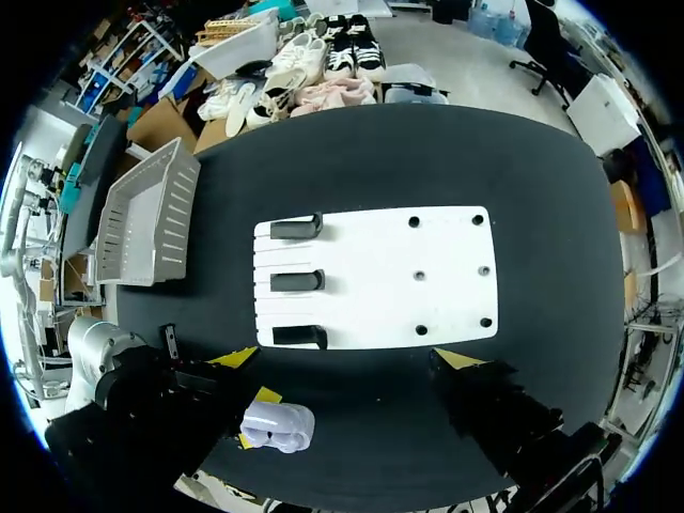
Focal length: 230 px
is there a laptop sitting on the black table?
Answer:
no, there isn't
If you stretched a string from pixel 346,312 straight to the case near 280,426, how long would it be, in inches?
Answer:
6.4 inches
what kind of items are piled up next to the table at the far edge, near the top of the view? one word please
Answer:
shoes
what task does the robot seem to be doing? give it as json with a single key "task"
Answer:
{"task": "handling a small pale glossy object with a gripper"}
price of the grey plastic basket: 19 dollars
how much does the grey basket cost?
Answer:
the grey basket costs 19 dollars.
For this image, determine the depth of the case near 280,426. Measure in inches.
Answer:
3.9 inches
